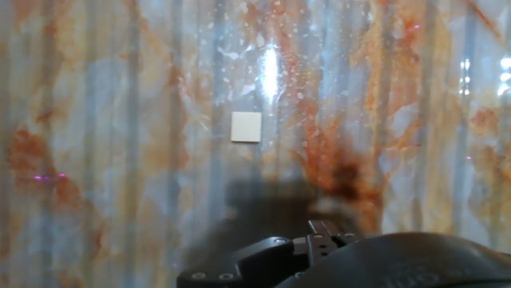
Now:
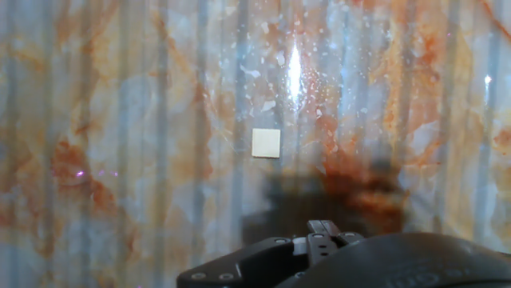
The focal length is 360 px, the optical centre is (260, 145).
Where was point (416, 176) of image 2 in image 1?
[396, 158]
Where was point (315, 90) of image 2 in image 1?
[296, 72]
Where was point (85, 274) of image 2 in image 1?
[47, 275]
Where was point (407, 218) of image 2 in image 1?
[388, 200]
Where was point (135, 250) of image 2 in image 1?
[104, 247]
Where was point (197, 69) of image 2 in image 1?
[172, 50]
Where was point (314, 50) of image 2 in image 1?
[295, 31]
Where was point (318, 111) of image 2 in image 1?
[300, 94]
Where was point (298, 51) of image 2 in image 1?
[278, 32]
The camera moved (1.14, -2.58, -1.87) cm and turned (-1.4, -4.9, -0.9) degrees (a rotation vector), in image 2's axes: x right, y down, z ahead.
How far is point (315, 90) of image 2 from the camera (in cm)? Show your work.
Same point in image 1: (296, 72)
Lens distortion: small
Without the rotation = (296, 72) rotated by (1.4, 4.9, 0.9) degrees = (329, 63)
Parallax in y = 63 − 90 = -27 px
Pixels from centre = 63 − 145 = -82 px
Depth = (focal length × move down − pixels from centre × move ahead) / parallax = (360 × (-2.58) − (-82) × (-1.87)) / (-27) = (-928.8 − 153.34) / (-27) = -1082.14 / (-27) = 40.1 cm
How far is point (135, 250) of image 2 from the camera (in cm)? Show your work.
Same point in image 1: (104, 247)
Lens distortion: small
Without the rotation = (104, 247) rotated by (1.4, 4.9, 0.9) degrees = (139, 232)
Parallax in y = 232 − 250 = -18 px
Pixels from centre = 232 − 145 = 87 px
Depth = (focal length × move down − pixels from centre × move ahead) / parallax = (360 × (-2.58) − 87 × (-1.87)) / (-18) = (-928.8 − (-162.69)) / (-18) = -766.11 / (-18) = 42.6 cm
